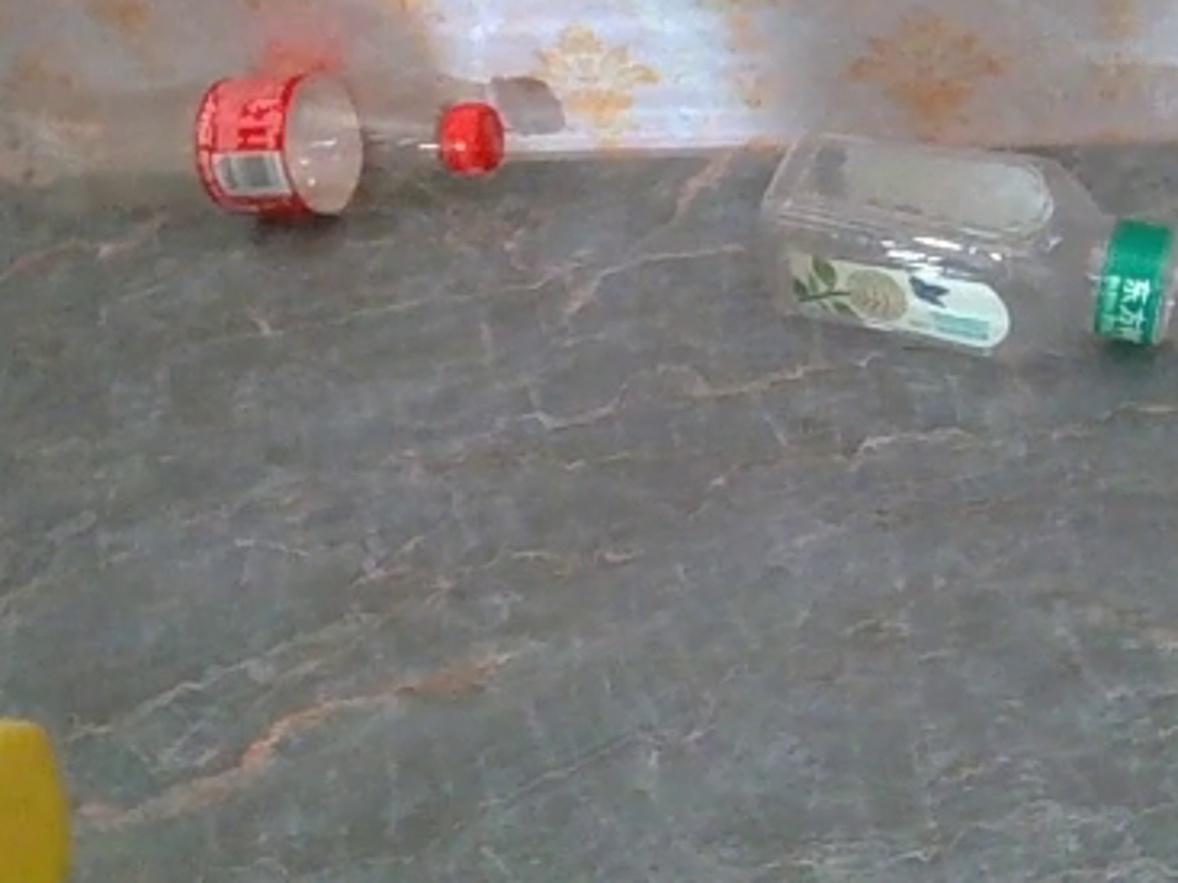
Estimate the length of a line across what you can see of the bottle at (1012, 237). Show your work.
True size ≈ 6.8 cm
Edges: (988, 353), (1030, 158)
Size in pixels = √((1030 - 988)² + (353 - 158)²) = 199 px
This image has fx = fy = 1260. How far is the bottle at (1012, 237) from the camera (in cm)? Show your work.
Depth = focal length · true size / size in pixels = 1260 · 6.8 / 199 = 43.1 cm
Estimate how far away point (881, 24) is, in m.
0.492
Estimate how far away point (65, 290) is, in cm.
57.1
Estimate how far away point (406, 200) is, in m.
0.567
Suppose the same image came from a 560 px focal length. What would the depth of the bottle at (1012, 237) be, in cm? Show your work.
Depth = focal length · true size / size in pixels = 560 · 6.8 / 199 = 19.1 cm
